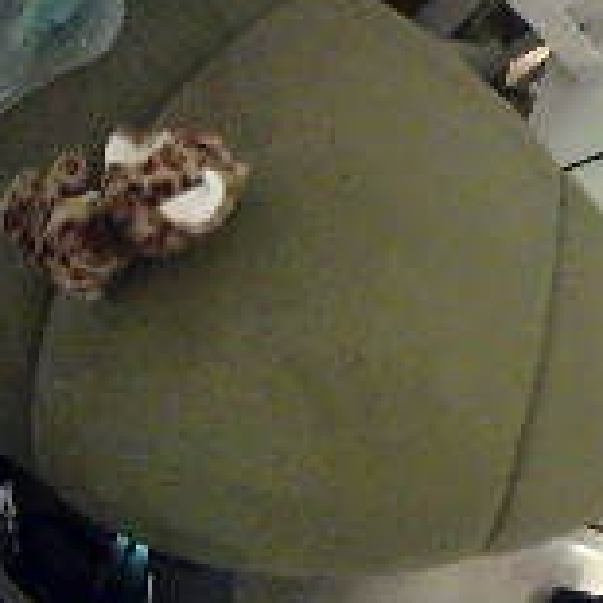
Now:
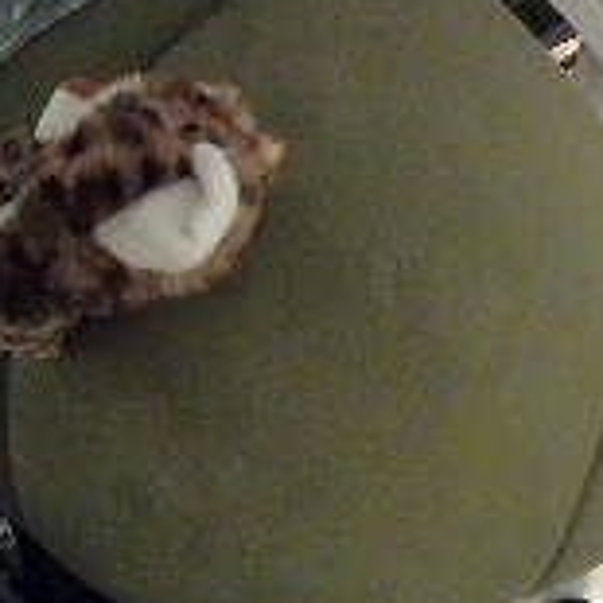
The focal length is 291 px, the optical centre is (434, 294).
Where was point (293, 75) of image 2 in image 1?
[257, 118]
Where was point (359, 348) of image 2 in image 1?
[300, 299]
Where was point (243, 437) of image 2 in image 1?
[219, 357]
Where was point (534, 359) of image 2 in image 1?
[447, 321]
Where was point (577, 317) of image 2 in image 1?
[491, 290]
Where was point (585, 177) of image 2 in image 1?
[501, 177]
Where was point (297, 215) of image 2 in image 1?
[259, 212]
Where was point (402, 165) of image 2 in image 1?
[332, 176]
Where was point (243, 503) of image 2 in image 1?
[215, 410]
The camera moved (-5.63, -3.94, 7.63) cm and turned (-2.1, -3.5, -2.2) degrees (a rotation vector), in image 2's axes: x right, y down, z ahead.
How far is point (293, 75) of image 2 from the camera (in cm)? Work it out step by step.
Match in image 1: (257, 118)
Lens distortion: too large to triangulate
Estimated depth ≈ 14.3 cm
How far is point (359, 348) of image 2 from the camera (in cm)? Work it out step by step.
Match in image 1: (300, 299)
Lens distortion: too large to triangulate
Estimated depth ≈ 16.4 cm
